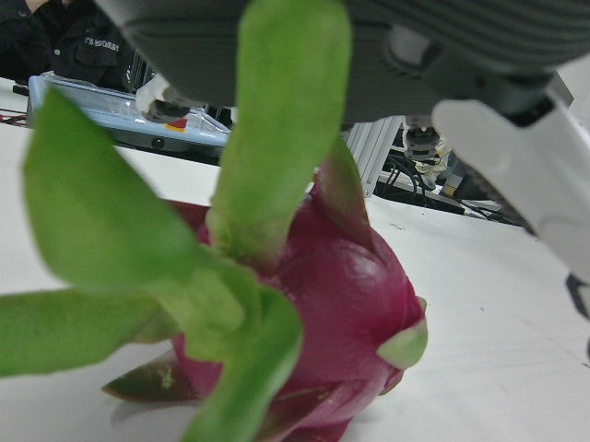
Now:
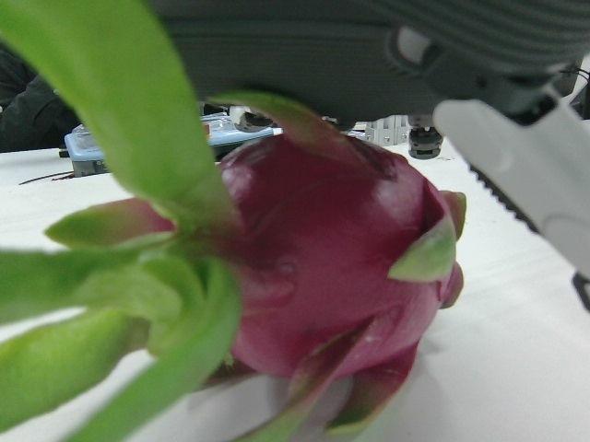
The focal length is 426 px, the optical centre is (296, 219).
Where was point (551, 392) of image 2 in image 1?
out of view
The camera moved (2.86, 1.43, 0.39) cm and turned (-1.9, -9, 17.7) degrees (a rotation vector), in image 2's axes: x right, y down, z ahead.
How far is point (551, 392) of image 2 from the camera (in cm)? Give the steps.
In image 1: out of view, so can't triangulate
Depth ≈ 17.8 cm
